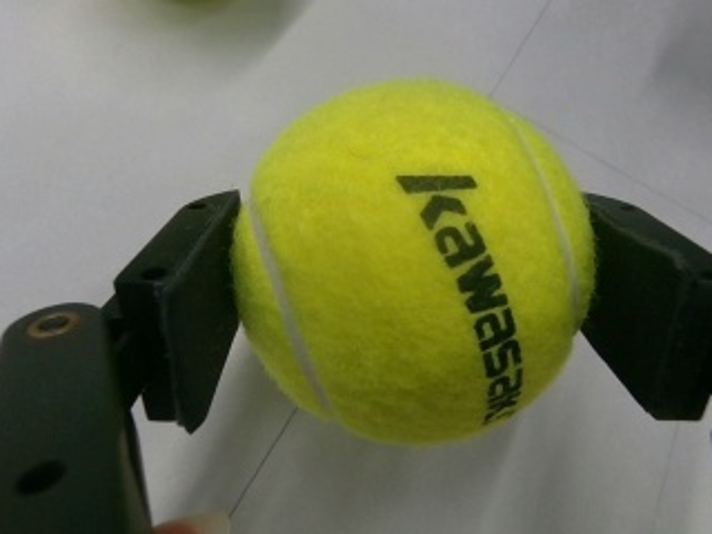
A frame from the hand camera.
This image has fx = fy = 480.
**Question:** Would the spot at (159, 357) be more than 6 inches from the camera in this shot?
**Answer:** no

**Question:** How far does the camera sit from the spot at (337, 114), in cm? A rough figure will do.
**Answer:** Roughly 7 centimeters.

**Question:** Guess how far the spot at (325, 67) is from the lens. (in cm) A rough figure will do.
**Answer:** That's 16 centimeters.

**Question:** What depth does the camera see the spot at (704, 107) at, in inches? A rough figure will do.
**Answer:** 7 inches from the camera.

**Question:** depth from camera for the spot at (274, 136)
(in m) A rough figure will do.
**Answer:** About 0.15 meters.

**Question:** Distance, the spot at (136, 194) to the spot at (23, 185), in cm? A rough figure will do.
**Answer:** Best guess: 3 centimeters.

